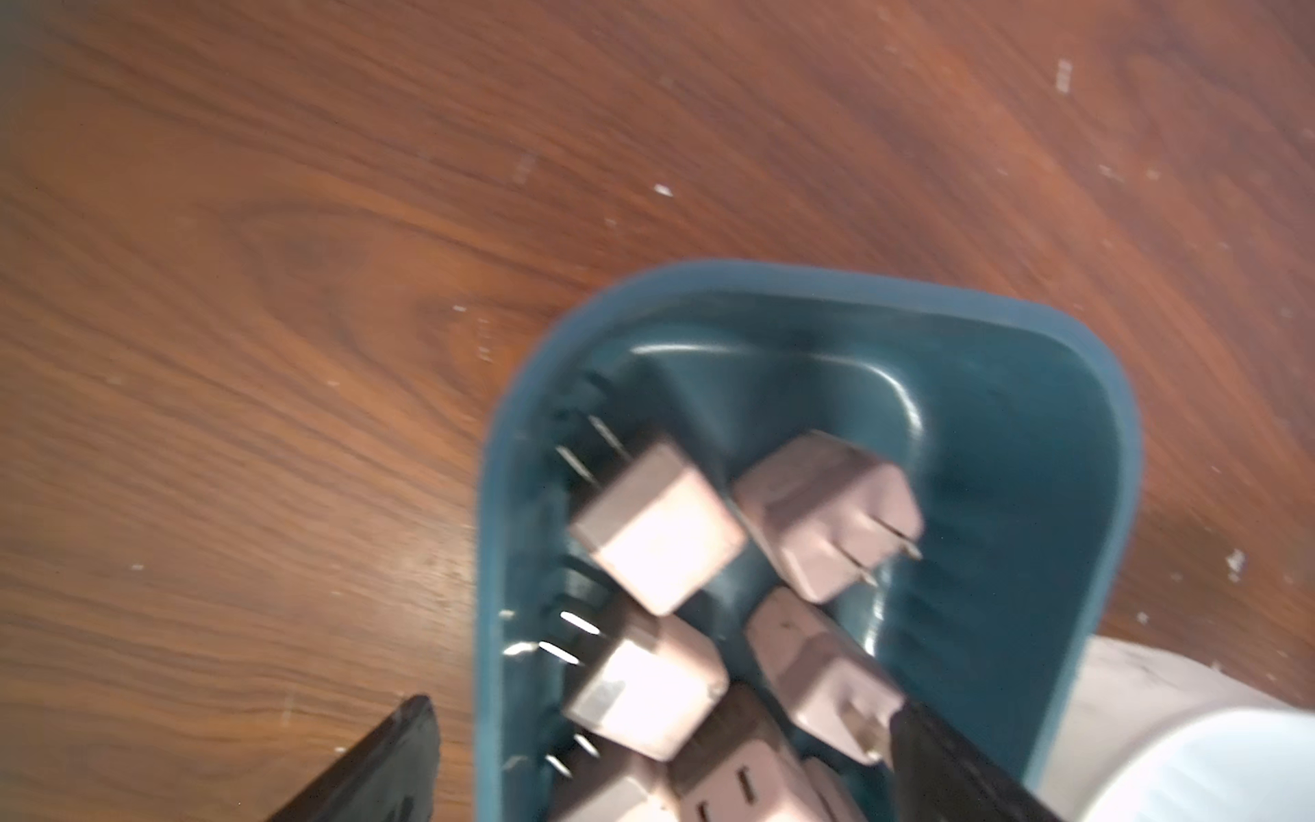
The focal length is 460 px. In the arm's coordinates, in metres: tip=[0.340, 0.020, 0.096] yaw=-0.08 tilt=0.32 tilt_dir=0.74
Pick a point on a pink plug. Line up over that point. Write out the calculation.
Pink plug: pixel (829, 506)
Spot straight below the gripper: (623, 565)
Gap right in the picture ≈ 0.054 m
Gap up in the picture ≈ 0.020 m
Picture right, in the arm's axes = (cos(yaw), sin(yaw)) = (cos(-0.08), sin(-0.08)) = (0.997, -0.080)
Picture up, in the arm's axes = (-sin(yaw), cos(yaw)) = (0.080, 0.997)
Move = gap right × picture right + gap up × picture up = 0.054 × (0.997, -0.080) + 0.020 × (0.080, 0.997) = (0.055, 0.016) m
Target = tip + move = (0.340, 0.020) + (0.055, 0.016) = (0.395, 0.036) m
Length of the move = √(0.055² + 0.016²) = 0.057 m
Lined up to begin with (within 0.02 m)? 0.057 ≥ 0.02, so no
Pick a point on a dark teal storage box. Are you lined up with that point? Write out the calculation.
Dark teal storage box: pixel (970, 383)
Spot straight below the gripper: (623, 565)
Gap right in the picture ≈ 0.111 m
Gap up in the picture ≈ 0.048 m
Picture right, in the arm's axes = (cos(yaw), sin(yaw)) = (cos(-0.08), sin(-0.08)) = (0.997, -0.080)
Picture up, in the arm's axes = (-sin(yaw), cos(yaw)) = (0.080, 0.997)
Move = gap right × picture right + gap up × picture up = 0.111 × (0.997, -0.080) + 0.048 × (0.080, 0.997) = (0.115, 0.039) m
Target = tip + move = (0.340, 0.020) + (0.115, 0.039) = (0.455, 0.059) m
Length of the move = √(0.115² + 0.039²) = 0.121 m
Lined up (within 0.02 m)? 0.121 ≥ 0.02, so no
